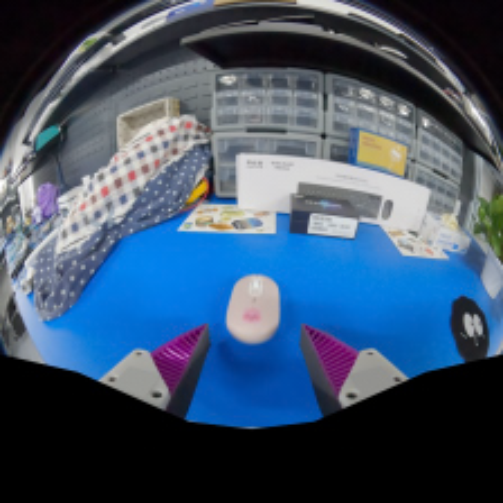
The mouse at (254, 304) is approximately 5.8 centimeters in width.
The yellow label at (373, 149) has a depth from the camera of 34.0 centimeters.
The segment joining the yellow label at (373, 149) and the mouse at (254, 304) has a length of 42.2 centimeters.
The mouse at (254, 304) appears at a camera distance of 21.1 centimeters.
